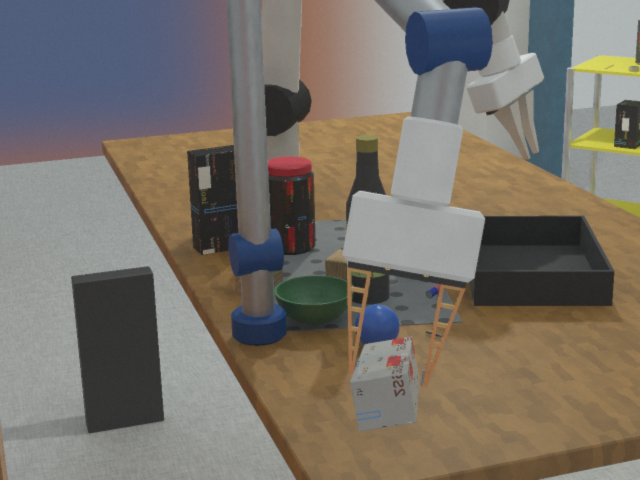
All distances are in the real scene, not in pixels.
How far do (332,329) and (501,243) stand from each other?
1.357 ft

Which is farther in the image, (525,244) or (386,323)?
(525,244)

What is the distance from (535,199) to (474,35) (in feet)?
3.61

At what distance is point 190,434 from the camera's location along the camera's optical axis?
3.12 m

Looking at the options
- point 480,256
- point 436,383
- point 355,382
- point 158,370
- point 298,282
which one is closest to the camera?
point 355,382

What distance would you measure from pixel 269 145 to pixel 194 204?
288 millimetres

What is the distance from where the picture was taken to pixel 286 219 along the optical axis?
1.74m

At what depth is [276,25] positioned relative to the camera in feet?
6.32

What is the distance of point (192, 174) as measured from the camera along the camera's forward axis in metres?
1.75

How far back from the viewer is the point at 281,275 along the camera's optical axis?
1.65 m

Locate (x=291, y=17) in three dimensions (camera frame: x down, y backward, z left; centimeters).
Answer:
(-38.2, -192.6, 4.9)

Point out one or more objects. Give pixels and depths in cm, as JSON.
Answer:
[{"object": "bowl", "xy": [313, 294], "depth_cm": 155.4}, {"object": "box", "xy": [386, 385], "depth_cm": 89.8}]

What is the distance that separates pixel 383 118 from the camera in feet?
8.75

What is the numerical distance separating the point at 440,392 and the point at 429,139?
44.0 centimetres

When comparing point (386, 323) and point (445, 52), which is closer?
point (445, 52)

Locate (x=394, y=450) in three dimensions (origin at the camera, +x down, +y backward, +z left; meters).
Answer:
(0.222, -1.180, -0.078)

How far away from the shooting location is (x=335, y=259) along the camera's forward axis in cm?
165.3

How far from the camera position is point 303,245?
69.13 inches
